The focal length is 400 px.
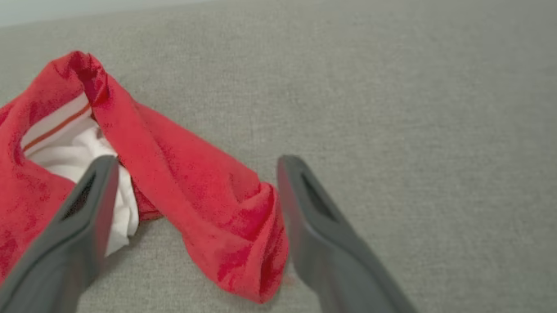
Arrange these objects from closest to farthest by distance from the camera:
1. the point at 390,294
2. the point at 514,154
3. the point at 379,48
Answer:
the point at 390,294 < the point at 514,154 < the point at 379,48

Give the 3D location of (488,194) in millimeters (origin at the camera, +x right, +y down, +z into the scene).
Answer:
(122, 22, 266)

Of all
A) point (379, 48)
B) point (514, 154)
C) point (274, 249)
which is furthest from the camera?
point (379, 48)

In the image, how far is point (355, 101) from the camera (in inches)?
12.45

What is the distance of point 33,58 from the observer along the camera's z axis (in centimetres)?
36.8

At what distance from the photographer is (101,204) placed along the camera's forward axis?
3.35 inches

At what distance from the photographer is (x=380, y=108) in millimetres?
314

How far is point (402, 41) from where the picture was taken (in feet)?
1.23

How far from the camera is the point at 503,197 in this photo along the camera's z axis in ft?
0.87

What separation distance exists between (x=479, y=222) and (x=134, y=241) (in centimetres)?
20.0

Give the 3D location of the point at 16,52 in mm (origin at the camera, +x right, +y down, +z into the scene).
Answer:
(-281, -114, 381)

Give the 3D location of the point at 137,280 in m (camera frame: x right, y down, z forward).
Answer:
(-0.081, 0.072, 0.220)

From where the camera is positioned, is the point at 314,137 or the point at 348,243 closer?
the point at 348,243

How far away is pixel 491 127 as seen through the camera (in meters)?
0.30

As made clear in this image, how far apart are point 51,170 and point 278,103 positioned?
0.561 ft

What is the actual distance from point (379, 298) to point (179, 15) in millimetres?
418

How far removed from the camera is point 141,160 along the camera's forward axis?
230 mm

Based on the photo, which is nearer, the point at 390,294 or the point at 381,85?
the point at 390,294

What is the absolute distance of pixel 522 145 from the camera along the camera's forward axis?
294 millimetres

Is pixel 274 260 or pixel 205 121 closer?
pixel 274 260

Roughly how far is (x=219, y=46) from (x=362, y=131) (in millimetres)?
158

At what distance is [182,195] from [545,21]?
378 mm
